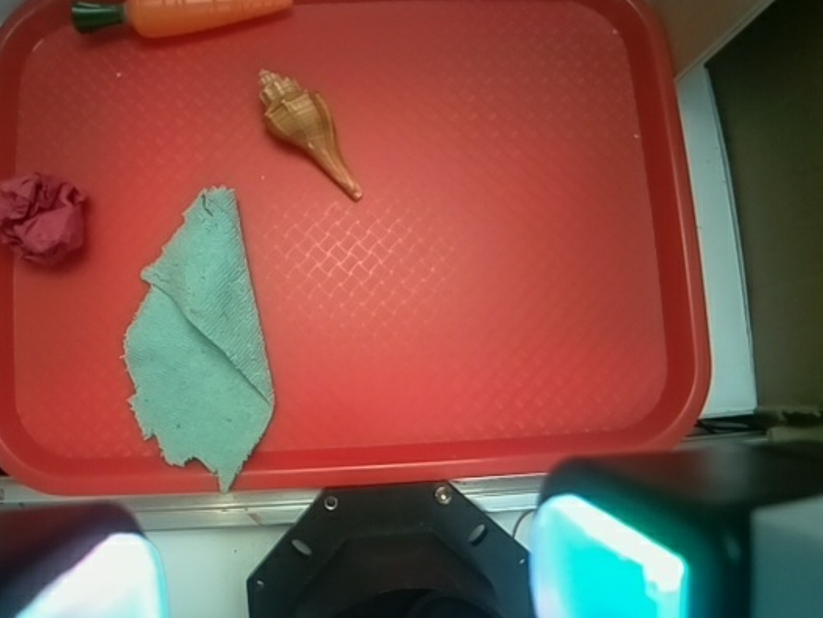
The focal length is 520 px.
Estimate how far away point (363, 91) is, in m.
0.294
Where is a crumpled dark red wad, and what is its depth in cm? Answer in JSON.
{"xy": [36, 217], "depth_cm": 25.6}
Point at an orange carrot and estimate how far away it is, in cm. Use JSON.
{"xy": [183, 11], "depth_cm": 27.6}
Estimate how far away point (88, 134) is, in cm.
29.1
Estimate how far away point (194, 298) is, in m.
0.261
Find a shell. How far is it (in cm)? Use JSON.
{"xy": [306, 127], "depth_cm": 26.7}
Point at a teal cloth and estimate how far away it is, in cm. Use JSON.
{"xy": [200, 359], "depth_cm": 27.7}
